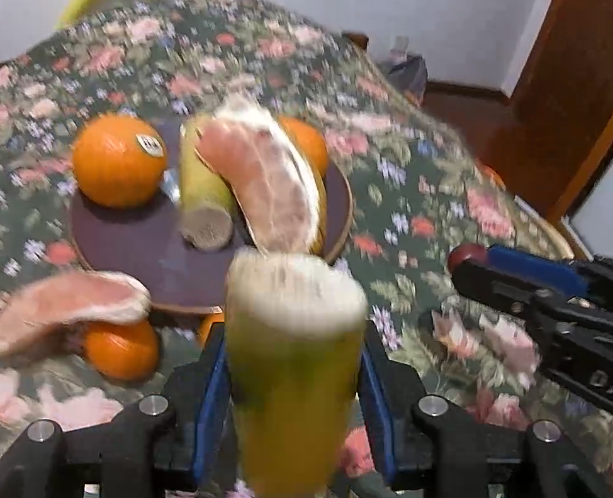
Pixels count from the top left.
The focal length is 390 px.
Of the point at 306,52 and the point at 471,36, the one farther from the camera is the point at 471,36.
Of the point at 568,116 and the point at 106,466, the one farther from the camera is the point at 568,116.
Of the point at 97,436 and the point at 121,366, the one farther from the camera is the point at 121,366.
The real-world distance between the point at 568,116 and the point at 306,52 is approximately 181cm.
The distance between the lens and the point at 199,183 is 23cm.
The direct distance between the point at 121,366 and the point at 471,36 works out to 216cm.
